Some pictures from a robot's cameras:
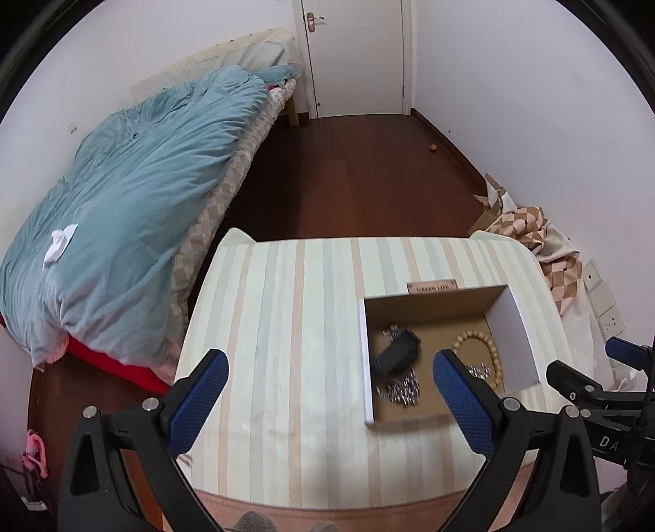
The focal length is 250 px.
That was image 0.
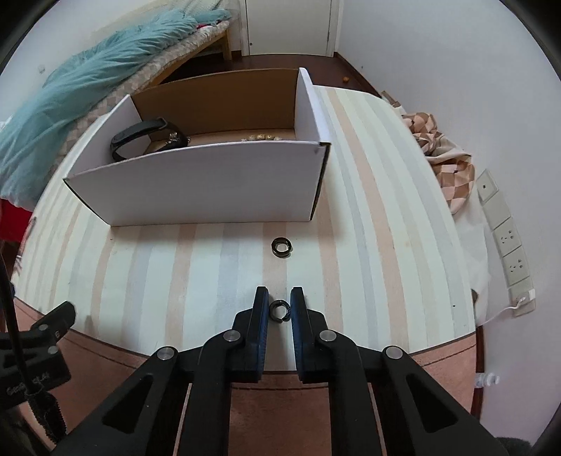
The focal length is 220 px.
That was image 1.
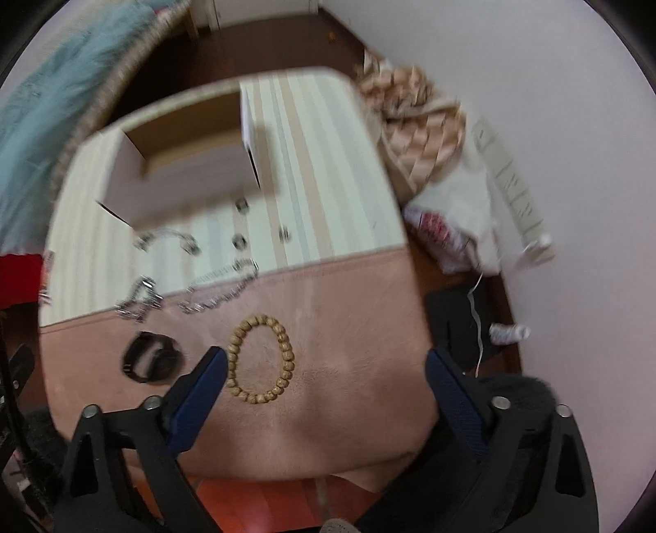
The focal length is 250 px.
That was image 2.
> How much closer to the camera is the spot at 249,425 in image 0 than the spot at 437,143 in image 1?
318 mm.
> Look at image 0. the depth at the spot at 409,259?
361 mm.
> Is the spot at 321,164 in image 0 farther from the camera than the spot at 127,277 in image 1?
Yes.
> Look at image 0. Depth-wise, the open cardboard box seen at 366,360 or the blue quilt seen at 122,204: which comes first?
The open cardboard box.
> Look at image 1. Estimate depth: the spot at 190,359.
69 mm.
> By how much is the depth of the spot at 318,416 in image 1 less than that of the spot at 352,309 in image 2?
146 mm.
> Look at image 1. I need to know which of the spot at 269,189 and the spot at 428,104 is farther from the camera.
The spot at 428,104.
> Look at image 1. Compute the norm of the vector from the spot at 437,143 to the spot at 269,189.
782 mm.
